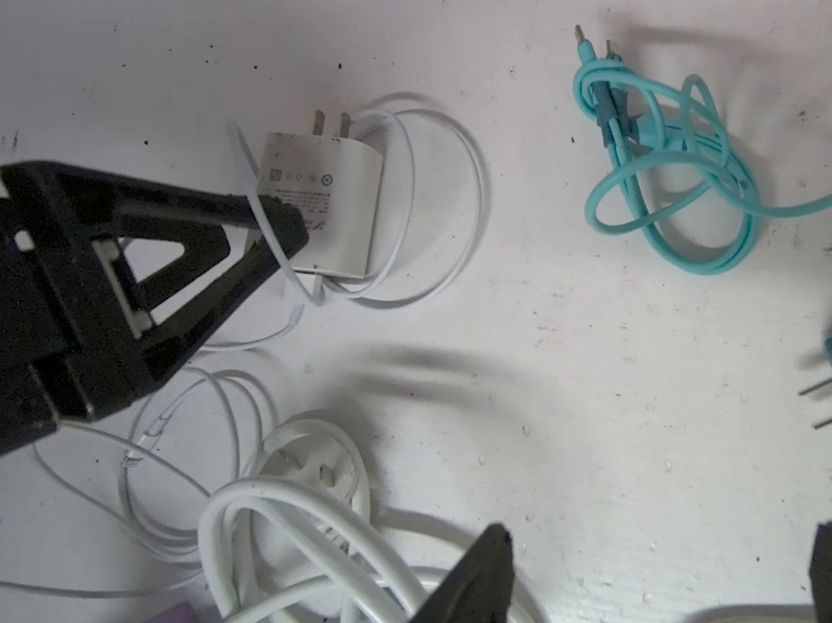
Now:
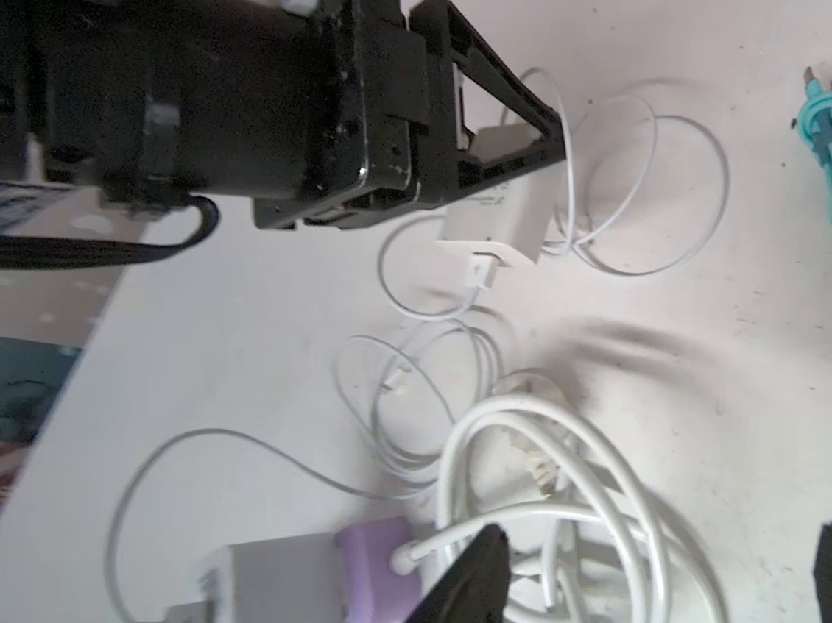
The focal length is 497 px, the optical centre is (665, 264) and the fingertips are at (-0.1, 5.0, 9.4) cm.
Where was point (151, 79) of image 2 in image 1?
out of view
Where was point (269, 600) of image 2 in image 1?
out of view
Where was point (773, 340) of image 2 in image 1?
[576, 347]
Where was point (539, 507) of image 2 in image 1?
[325, 581]
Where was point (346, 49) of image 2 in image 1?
out of view
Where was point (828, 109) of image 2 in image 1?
[604, 81]
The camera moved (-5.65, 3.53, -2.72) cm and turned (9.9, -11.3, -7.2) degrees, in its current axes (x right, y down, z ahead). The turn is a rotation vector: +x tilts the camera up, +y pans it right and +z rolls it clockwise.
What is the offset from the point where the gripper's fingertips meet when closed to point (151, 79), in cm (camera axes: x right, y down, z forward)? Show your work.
Match in image 1: out of view, so can't triangulate
Depth by eye ≈ 12.3 cm
Right of the camera ≈ -12.8 cm
Down from the camera ≈ -4.3 cm
Offset = (right, down, depth) - fingertips = (-12.8, -4.3, 12.3) - (-0.1, 5.0, 9.4) = (-12.7, -9.3, 2.9) cm
Between the fingers? no
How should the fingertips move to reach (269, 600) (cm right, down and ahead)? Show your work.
Match in image 1: out of view, so can't triangulate
Depth by eye ≈ 21.8 cm
Right of the camera ≈ -17.5 cm
Down from the camera ≈ 13.9 cm
Offset = (right, down, depth) - fingertips = (-17.5, 13.9, 21.8) - (-0.1, 5.0, 9.4) = (-17.4, 8.9, 12.4) cm
Between the fingers? no
